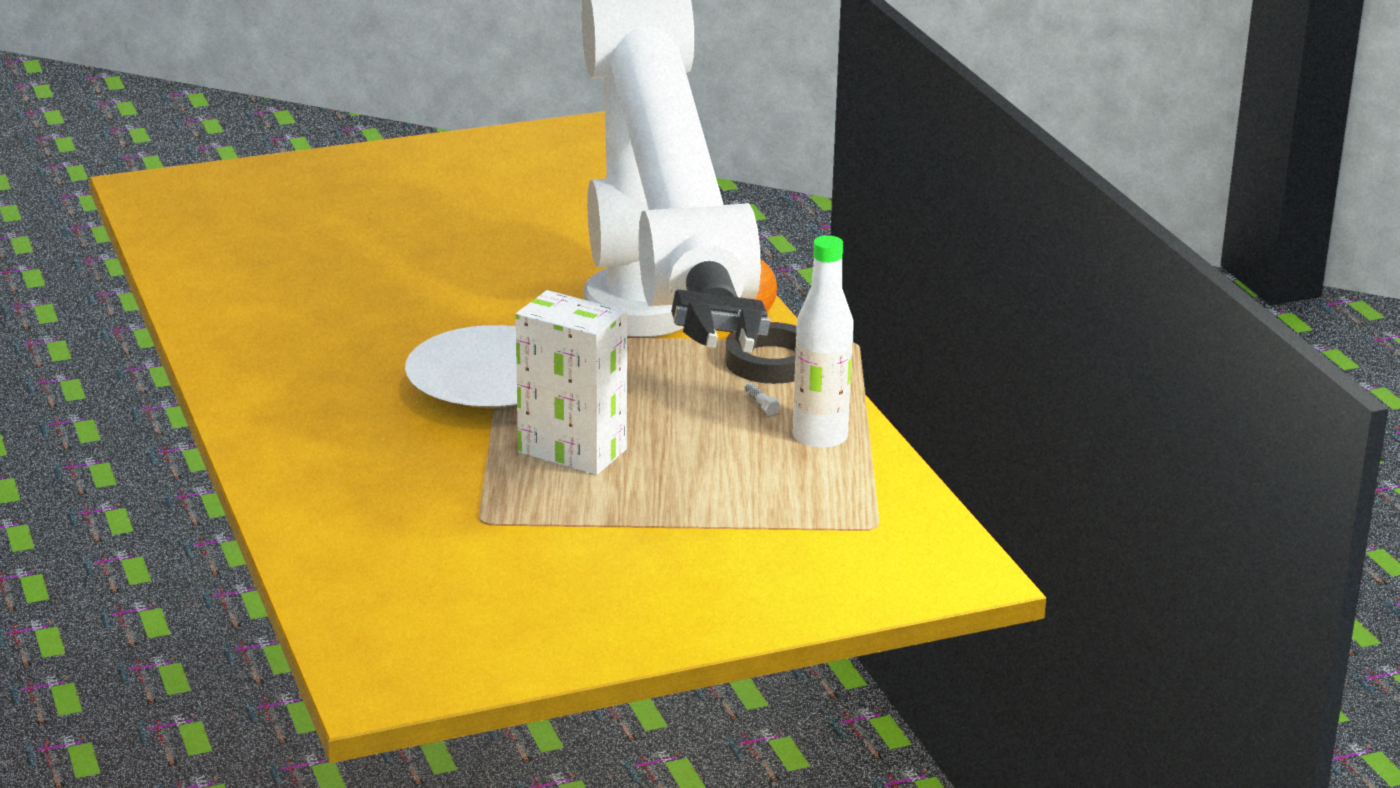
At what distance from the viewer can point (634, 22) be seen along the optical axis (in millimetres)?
2965

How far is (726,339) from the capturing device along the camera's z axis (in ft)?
9.97

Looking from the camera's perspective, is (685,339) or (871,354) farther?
(871,354)

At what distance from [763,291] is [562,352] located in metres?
0.41

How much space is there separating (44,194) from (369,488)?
3.01 meters

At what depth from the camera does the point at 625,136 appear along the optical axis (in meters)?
3.02

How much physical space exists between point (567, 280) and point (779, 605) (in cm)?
75.3

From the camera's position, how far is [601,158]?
11.660 ft

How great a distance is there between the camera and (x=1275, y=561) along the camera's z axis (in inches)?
113.18

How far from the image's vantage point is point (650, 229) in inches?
109.01

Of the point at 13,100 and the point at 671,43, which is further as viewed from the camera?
the point at 13,100

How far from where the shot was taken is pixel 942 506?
9.098 feet

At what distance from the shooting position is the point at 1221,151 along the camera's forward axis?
17.201ft

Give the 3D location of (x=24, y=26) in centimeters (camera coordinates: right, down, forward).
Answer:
(-158.2, -86.1, 622.5)

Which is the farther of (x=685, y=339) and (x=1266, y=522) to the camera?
(x=685, y=339)

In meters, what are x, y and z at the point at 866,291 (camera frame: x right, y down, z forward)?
(0.241, -0.148, 3.842)

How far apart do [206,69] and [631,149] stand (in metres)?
3.27
